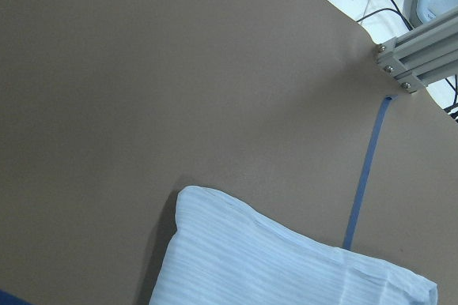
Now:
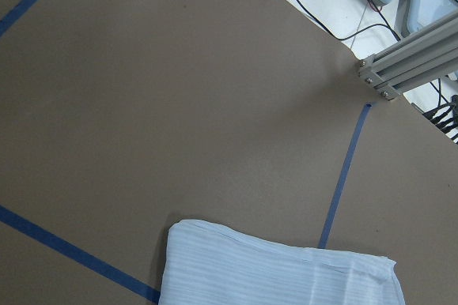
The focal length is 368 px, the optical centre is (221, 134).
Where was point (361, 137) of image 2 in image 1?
[381, 136]
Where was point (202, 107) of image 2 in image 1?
[191, 97]
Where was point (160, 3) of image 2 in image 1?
out of view
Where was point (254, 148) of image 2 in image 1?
[256, 150]
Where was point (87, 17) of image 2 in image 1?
out of view
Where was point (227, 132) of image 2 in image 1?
[223, 129]
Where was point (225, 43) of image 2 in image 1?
[219, 16]
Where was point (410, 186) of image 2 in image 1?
[435, 195]
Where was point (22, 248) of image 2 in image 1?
out of view
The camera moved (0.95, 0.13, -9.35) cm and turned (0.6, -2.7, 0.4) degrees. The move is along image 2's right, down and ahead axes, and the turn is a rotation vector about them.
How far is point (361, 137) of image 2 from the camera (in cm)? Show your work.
Same point in image 1: (381, 136)
Lens distortion: small
Without the rotation = (381, 136) rotated by (-0.6, 2.7, -0.4) degrees = (402, 139)
Disparity in x = 402 - 361 = 41 px
Pixels from centre = 402 - 221 = 181 px
Depth = (focal length * move right - pixels from centre * move ahead) / disparity = (368 * 0.95 - 181 * (-9.35)) / 41 = (349.6 - (-1692.35)) / 41 = 2041.95 / 41 = 49.8 cm
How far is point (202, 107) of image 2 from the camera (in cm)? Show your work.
Same point in image 1: (191, 97)
Lens distortion: small
Without the rotation = (191, 97) rotated by (-0.6, 2.7, -0.4) degrees = (208, 101)
Disparity in x = 208 - 202 = 6 px, too small to triangulate
Estimated depth ≈ 40.0 cm
